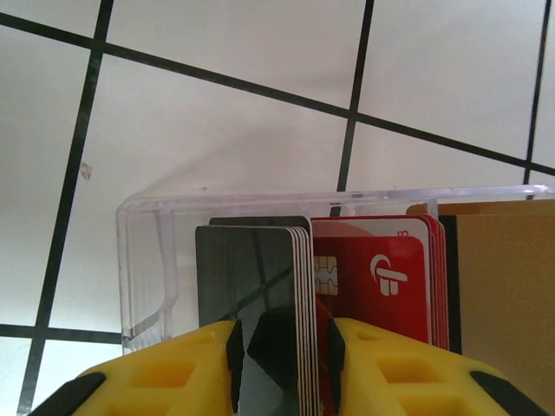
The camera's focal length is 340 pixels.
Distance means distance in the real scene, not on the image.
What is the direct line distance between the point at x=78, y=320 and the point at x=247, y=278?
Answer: Approx. 65 mm
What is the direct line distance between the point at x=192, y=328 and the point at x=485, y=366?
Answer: Approx. 95 mm
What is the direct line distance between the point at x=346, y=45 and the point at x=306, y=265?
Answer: Approx. 107 mm
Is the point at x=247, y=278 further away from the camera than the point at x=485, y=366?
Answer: Yes
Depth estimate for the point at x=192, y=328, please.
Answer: Approx. 126 mm
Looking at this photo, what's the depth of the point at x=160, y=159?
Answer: Approx. 124 mm
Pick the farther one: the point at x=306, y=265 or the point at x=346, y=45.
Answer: The point at x=346, y=45
